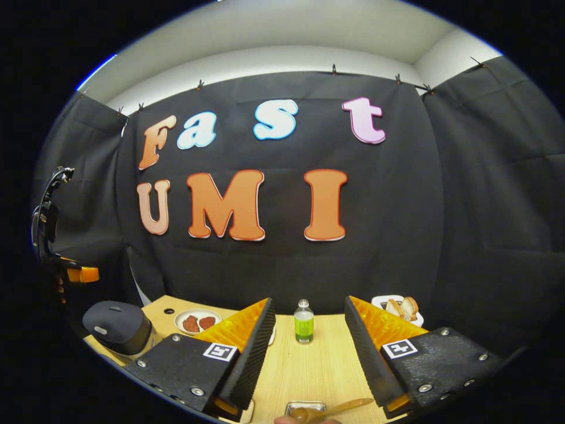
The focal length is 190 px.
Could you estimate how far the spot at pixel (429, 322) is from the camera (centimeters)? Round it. I'd say 55 centimeters.
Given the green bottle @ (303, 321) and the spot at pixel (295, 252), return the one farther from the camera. Farther: the spot at pixel (295, 252)
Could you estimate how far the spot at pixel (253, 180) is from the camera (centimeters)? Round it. 74 centimeters.
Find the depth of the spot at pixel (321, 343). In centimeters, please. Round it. It's roughly 49 centimeters from the lens.
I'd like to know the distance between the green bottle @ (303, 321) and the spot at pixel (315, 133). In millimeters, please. Just about 787 millimeters.
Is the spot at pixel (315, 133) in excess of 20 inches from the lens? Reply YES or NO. YES
